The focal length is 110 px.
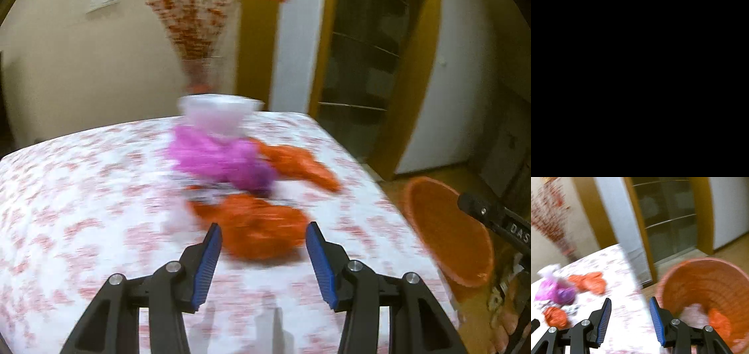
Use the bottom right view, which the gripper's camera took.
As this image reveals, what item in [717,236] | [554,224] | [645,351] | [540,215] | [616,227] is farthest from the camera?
[717,236]

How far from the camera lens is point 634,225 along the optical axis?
3.077 ft

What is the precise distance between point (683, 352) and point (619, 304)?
21.8 centimetres

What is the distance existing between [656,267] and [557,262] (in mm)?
1209

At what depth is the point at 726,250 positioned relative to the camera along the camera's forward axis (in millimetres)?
1494

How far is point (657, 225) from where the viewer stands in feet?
4.358

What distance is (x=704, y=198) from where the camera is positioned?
42.77 inches

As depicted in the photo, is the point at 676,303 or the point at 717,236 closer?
the point at 676,303

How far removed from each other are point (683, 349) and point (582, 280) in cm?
32.4

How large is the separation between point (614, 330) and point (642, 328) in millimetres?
55

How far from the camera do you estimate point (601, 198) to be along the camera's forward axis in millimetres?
727

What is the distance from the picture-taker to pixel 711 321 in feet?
0.964

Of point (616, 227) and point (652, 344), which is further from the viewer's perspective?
point (616, 227)

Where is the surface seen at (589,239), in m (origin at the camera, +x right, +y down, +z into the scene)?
(-0.407, -0.221, 0.857)

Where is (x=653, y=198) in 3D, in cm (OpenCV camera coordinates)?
(16.4, -77.1, 114.5)

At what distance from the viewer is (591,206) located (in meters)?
0.735

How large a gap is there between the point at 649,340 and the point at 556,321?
21.2 centimetres

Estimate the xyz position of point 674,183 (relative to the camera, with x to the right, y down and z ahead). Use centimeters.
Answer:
(45.0, -102.0, 111.4)

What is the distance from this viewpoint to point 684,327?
0.221 feet

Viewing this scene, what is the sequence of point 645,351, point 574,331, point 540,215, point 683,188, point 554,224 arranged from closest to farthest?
point 574,331 → point 645,351 → point 540,215 → point 554,224 → point 683,188

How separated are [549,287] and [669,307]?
35.0 centimetres

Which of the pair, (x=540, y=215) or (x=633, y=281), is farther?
(x=540, y=215)

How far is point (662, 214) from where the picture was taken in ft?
4.213
